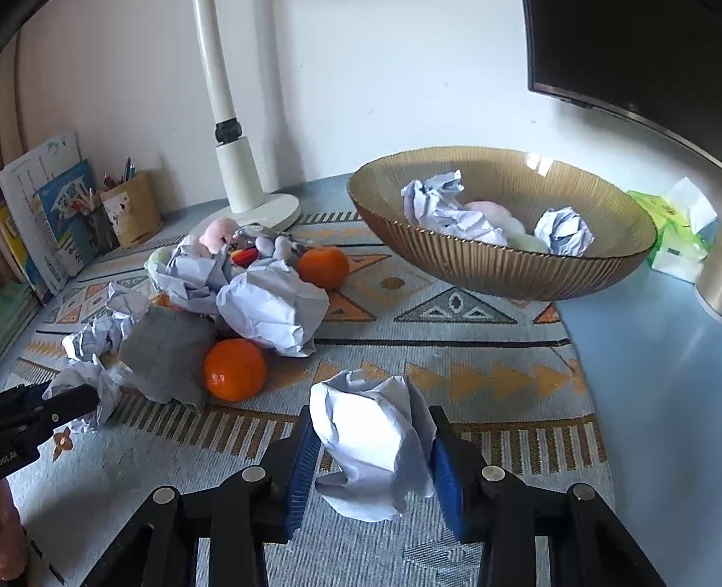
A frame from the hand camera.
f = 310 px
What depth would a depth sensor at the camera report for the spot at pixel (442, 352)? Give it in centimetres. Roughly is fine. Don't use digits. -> Eighteen centimetres
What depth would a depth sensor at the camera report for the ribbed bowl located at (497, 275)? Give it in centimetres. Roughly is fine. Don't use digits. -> Fifteen centimetres
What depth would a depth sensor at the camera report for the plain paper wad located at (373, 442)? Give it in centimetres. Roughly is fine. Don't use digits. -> Eight centimetres
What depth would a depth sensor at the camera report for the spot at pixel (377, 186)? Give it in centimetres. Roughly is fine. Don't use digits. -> Twenty-eight centimetres
